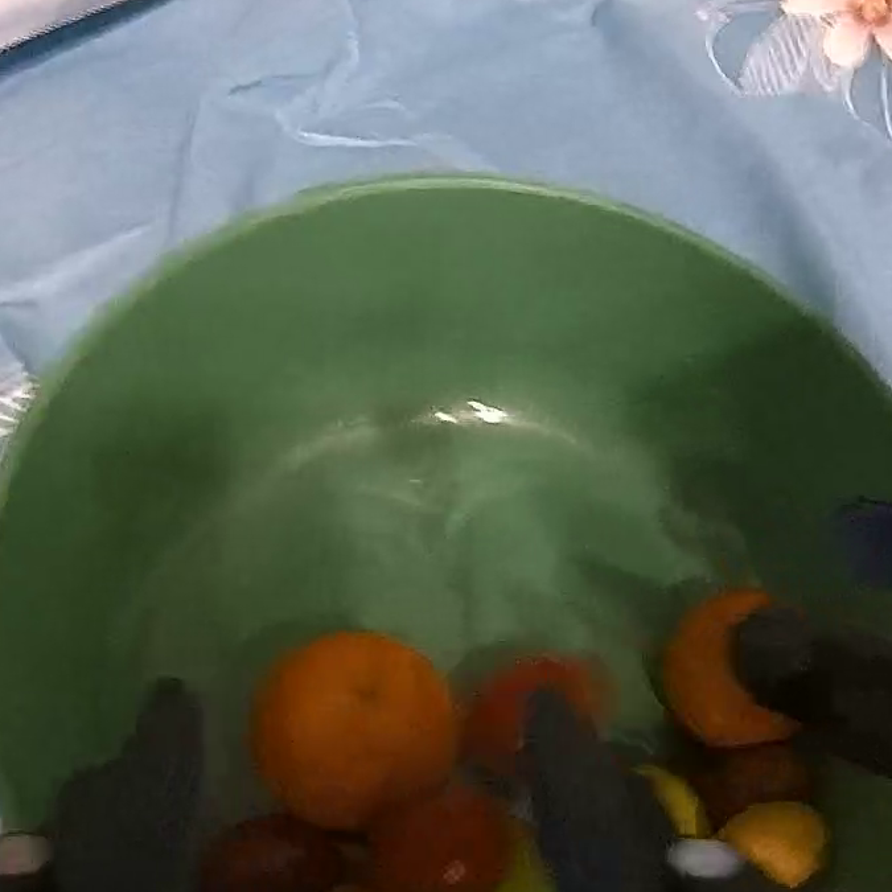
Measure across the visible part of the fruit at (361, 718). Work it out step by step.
Real size ≈ 4.5 cm
Edge pixels: (260, 779), (441, 671)
Apparent size = √((441 − 260)² + (779 − 671)²) = 211 px
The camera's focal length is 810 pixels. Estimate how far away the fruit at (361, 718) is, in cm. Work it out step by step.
Depth = focal length × real size / apparent size = 810 × 4.5 / 211 = 17.3 cm
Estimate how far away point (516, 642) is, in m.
0.210
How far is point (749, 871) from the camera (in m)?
0.071
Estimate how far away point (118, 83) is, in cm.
35.2
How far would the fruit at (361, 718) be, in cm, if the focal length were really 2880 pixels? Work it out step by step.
Depth = focal length × real size / apparent size = 2880 × 4.5 / 211 = 61.4 cm
